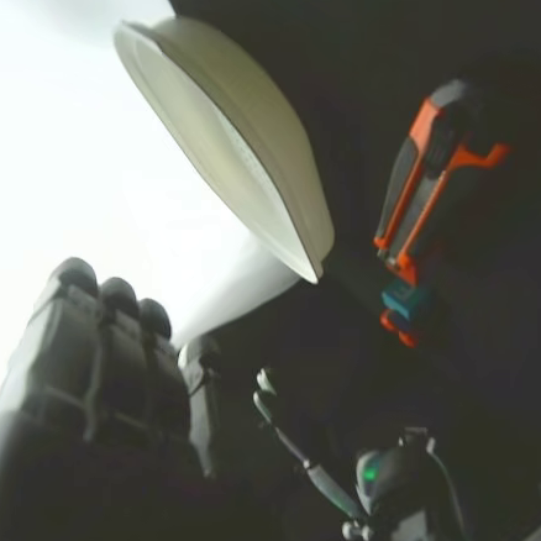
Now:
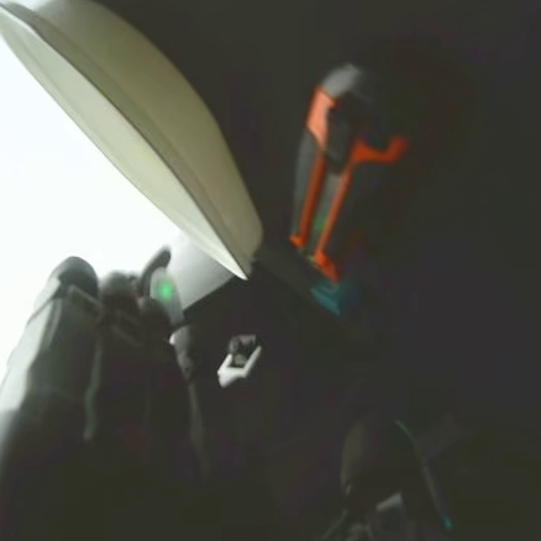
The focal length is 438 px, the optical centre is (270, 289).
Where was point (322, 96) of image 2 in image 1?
[429, 107]
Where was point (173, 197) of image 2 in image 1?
[249, 203]
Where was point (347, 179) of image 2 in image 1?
[443, 182]
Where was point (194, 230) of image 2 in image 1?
[267, 236]
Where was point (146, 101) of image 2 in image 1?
[249, 110]
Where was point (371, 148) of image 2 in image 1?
[472, 154]
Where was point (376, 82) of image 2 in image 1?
[483, 94]
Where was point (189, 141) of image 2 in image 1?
[284, 147]
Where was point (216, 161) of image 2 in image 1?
[305, 167]
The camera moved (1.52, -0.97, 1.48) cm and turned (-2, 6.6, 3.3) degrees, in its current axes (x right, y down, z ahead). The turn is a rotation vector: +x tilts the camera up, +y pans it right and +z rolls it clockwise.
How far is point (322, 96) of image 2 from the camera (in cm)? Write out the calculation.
Match in image 1: (429, 107)
Lens distortion: too large to triangulate
Depth by eye ≈ 11.3 cm
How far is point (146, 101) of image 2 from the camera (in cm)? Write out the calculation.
Match in image 1: (249, 110)
Lens distortion: too large to triangulate
Depth by eye ≈ 18.2 cm
